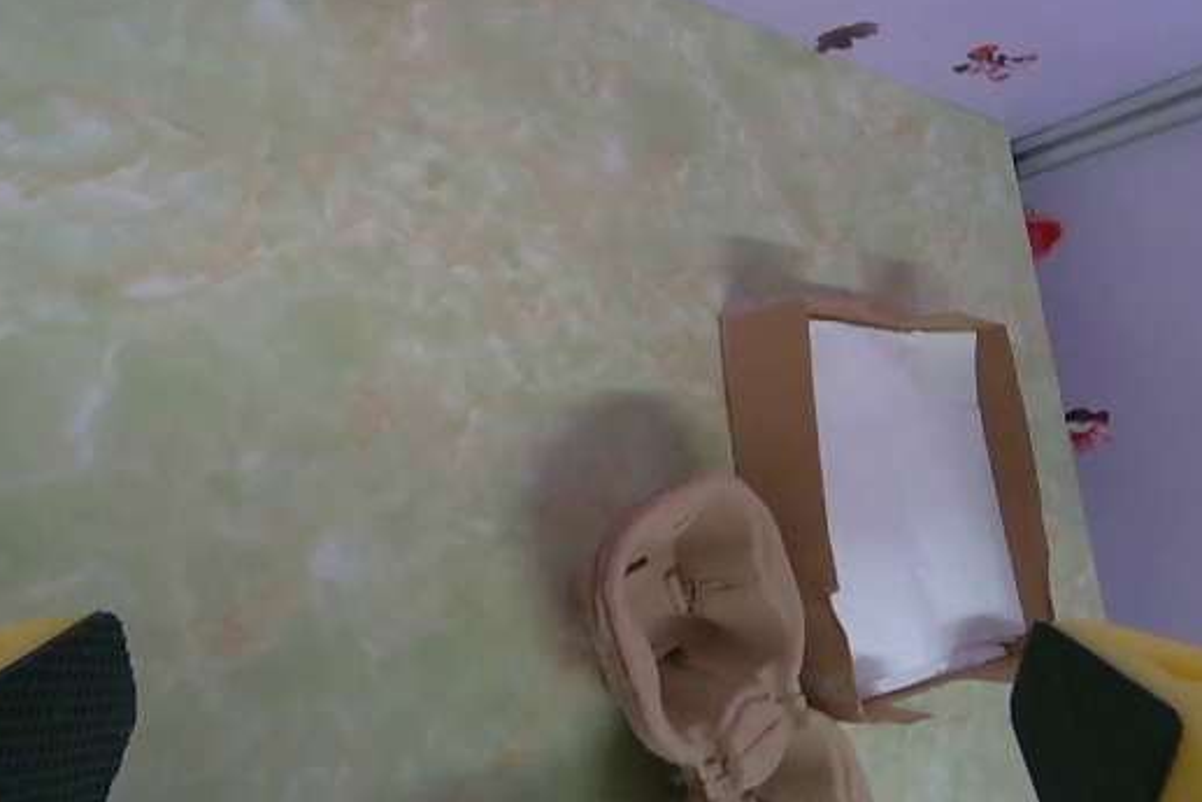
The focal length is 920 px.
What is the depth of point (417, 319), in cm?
38.2
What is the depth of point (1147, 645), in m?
0.083
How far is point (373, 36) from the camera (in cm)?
40.0
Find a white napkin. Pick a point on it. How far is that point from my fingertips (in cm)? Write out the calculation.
Where the fingertips would meet: pixel (568, 605), depth: about 9.5 cm
White napkin: pixel (926, 605), depth: about 51.9 cm
Ahead = object depth - fingertip depth = 51.9 - 9.5 = 42.4 cm
Right of the fingertips: about 20.9 cm
Down from the fingertips: about 13.3 cm
Straight-line distance = sqrt(ahead^2 + right^2 + down^2) = sqrt(42.4^2 + 20.9^2 + 13.3^2) = 49.1 cm
